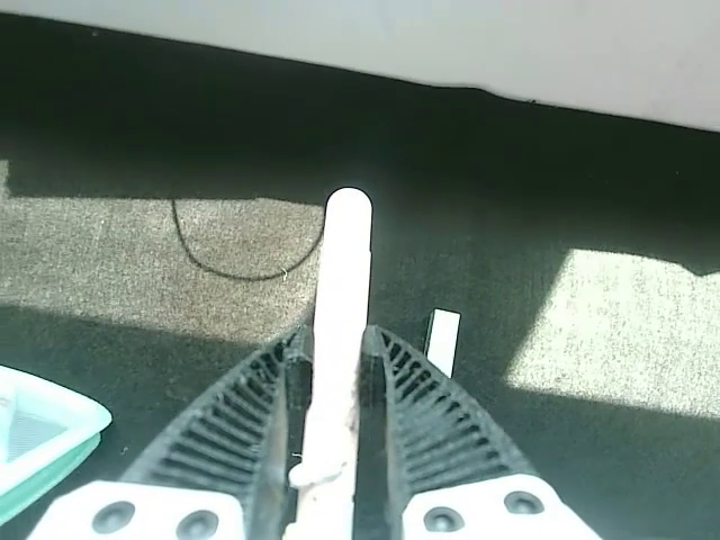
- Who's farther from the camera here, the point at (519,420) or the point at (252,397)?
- The point at (519,420) is more distant.
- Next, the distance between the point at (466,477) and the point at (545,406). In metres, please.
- Roughly 0.256 m in a straight line.
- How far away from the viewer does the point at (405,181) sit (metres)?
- It's 0.366 m away.
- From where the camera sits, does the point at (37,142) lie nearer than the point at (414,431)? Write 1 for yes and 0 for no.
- 0
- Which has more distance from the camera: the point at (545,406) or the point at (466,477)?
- I think the point at (545,406).
